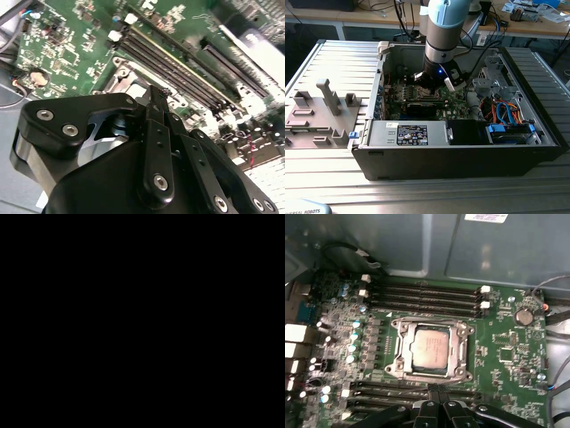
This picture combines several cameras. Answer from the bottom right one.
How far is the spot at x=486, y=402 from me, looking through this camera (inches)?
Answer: Approximately 7.9 in.
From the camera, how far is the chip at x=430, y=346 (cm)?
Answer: Approximately 20.6 cm.
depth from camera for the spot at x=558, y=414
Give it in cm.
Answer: Approximately 21.1 cm.
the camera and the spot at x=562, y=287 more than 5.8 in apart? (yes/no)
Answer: Yes.
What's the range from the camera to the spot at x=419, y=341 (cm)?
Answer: Approximately 20.8 cm.
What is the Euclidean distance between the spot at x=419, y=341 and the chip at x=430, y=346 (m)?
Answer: Approximately 0.015 m.
